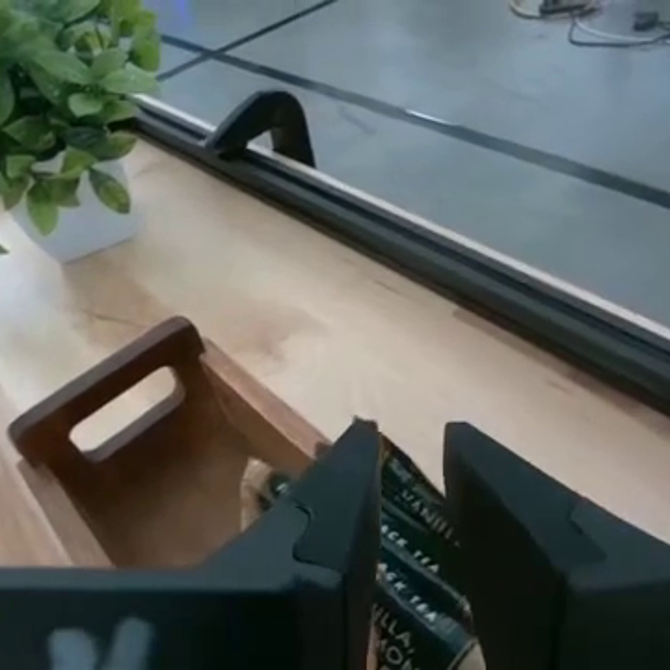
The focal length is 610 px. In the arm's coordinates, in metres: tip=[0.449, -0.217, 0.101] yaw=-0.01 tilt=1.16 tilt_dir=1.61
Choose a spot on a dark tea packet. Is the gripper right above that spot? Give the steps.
Dark tea packet: pixel (406, 557)
Where the gripper would land: (420, 559)
Error right in the picture: about -0.003 m
Error up in the picture: about 0.001 m
Picture right, in the arm's axes = (cos(yaw), sin(yaw)) = (cos(-0.01), sin(-0.01)) = (1.000, -0.010)
Picture up, in the arm's axes = (-sin(yaw), cos(yaw)) = (0.010, 1.000)
Move = error right * picture right + error up * picture up = -0.003 * (1.000, -0.010) + 0.001 * (0.010, 1.000) = (-0.003, 0.001) m
Target = tip + move = (0.449, -0.217) + (-0.003, 0.001) = (0.446, -0.216) m
Length of the move = sqrt((-0.003)^2 + 0.001^2) = 0.003 m
Lined up (within 0.02 m)? 0.003 < 0.02, so yes
